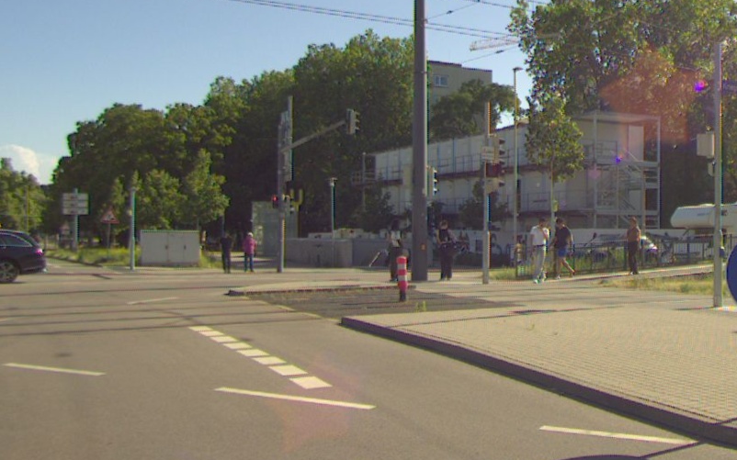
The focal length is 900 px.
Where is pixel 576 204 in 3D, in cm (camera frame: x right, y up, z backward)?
(1186, 140, -5045)

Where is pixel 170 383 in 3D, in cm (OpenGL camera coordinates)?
(-161, -124, -801)

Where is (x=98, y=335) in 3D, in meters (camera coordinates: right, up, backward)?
(-3.11, -1.20, -11.44)

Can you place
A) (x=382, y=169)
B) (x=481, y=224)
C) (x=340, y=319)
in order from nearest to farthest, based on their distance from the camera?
1. (x=340, y=319)
2. (x=481, y=224)
3. (x=382, y=169)

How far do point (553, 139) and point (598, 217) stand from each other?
92.2 feet

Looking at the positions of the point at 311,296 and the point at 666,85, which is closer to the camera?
the point at 311,296

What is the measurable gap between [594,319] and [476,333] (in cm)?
191

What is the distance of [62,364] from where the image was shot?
9402 millimetres

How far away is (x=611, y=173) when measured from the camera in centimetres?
5504

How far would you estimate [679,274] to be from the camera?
973 inches

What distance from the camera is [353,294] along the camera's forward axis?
17.8 meters

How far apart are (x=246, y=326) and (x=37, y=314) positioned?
370 centimetres

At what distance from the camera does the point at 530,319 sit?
11.2 metres

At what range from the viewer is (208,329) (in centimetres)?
1202

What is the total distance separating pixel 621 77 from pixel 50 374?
6621cm

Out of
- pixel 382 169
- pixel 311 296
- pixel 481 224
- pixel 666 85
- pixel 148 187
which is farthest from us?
pixel 382 169

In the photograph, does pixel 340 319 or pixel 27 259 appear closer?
pixel 340 319

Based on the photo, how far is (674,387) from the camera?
7.08 meters

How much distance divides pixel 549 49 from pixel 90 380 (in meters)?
64.1

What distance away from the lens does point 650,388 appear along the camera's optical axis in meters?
7.23

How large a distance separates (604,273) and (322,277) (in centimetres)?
774

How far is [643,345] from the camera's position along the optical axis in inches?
361

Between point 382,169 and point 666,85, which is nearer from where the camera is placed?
point 666,85
